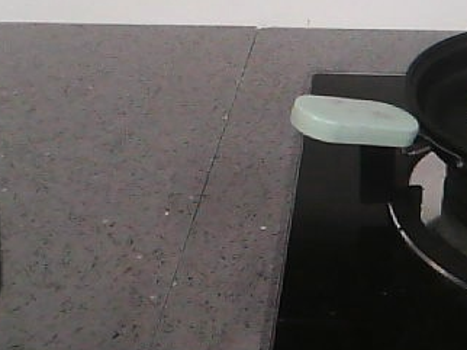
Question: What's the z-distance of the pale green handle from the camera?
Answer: approximately 31.5 centimeters

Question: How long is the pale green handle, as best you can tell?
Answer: approximately 6.2 centimeters

